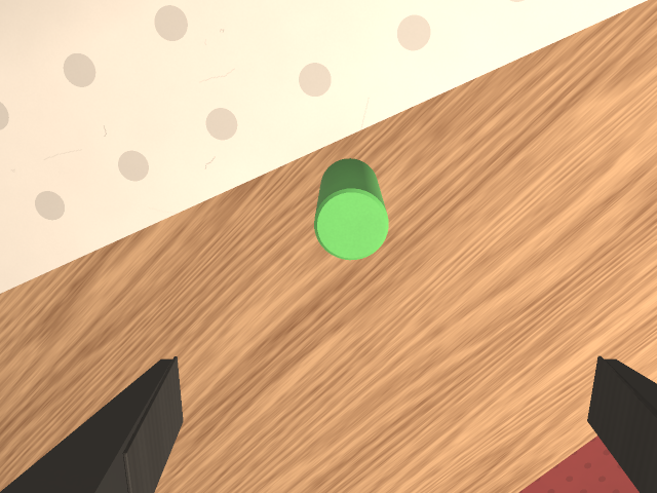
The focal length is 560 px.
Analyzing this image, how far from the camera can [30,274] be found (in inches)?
9.75

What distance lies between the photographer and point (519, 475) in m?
0.28

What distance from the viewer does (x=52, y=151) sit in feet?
0.75

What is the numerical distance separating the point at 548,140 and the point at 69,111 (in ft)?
0.64

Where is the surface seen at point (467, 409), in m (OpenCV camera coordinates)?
(0.067, 0.078, 0.267)

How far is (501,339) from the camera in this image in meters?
0.26

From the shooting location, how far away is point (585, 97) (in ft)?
0.72

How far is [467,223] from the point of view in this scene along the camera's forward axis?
9.35 inches

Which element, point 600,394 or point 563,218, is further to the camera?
point 563,218

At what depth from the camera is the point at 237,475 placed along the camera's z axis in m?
0.28

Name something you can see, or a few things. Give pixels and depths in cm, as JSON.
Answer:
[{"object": "cylinder", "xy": [350, 211], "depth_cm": 17.7}]

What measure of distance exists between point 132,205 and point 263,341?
84 millimetres

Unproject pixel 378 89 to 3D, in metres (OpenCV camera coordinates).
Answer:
(0.020, -0.062, 0.219)

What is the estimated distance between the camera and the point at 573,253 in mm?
241

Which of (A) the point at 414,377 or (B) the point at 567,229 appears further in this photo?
(A) the point at 414,377

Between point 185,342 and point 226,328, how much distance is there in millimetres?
21

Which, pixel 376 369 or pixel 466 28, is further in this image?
pixel 376 369

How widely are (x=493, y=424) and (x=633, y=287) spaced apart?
9.1 centimetres
